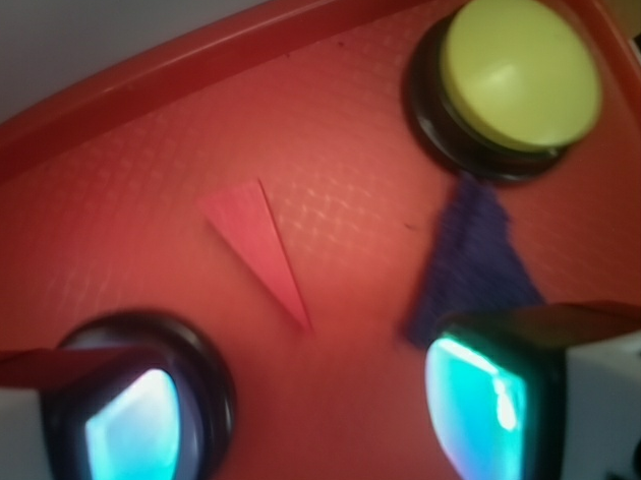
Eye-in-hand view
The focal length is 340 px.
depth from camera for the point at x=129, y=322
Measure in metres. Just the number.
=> 0.130
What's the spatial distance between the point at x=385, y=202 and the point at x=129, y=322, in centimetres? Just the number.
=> 12.1
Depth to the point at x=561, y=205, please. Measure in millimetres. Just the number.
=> 162
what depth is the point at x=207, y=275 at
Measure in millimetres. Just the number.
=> 146
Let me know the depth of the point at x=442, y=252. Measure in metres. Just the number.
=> 0.145
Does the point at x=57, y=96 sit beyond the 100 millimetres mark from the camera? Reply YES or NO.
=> YES
